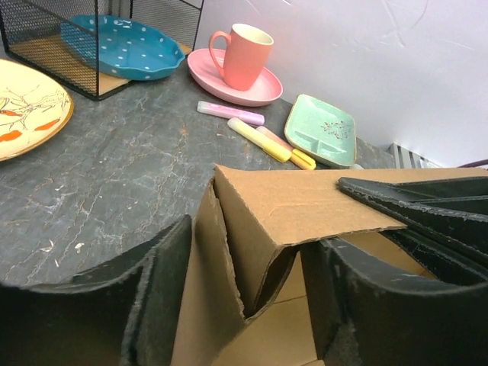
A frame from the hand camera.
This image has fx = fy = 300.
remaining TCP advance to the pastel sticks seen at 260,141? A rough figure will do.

Estimated 0.28 meters.

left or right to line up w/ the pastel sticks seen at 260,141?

It's right for the pastel sticks seen at 260,141.

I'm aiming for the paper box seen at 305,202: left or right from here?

Going by the photo, right.

